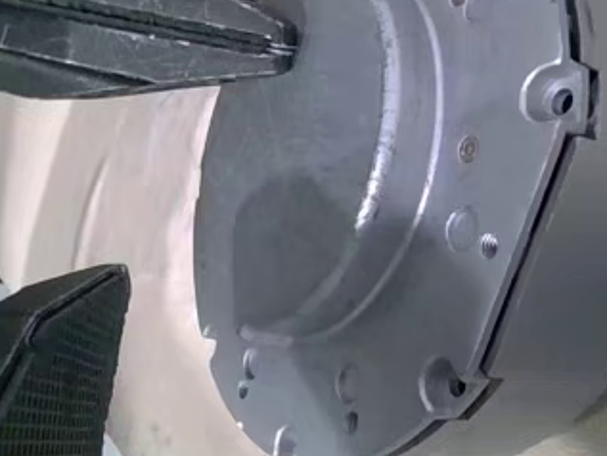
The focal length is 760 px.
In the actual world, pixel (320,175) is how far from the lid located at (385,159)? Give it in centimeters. ~1.5 centimeters
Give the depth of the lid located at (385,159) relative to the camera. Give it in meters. ~0.099 meters
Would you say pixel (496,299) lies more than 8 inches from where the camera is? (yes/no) no
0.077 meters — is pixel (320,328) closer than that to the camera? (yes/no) no
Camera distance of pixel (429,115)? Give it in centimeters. ~9.7 centimeters
